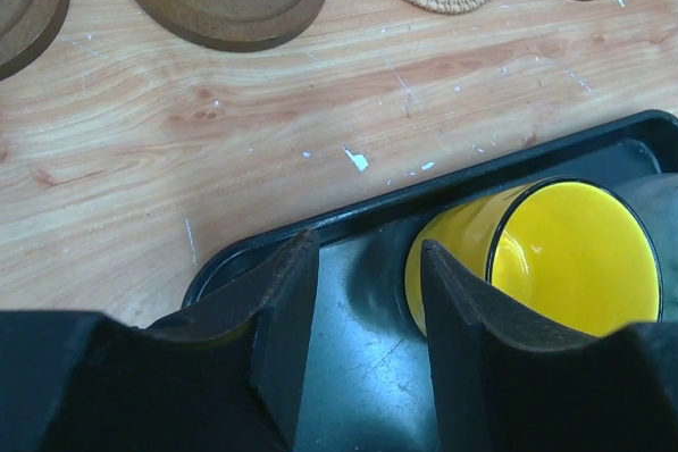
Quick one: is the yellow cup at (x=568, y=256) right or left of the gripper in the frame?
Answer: right
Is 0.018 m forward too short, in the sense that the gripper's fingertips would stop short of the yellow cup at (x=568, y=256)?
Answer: Yes.
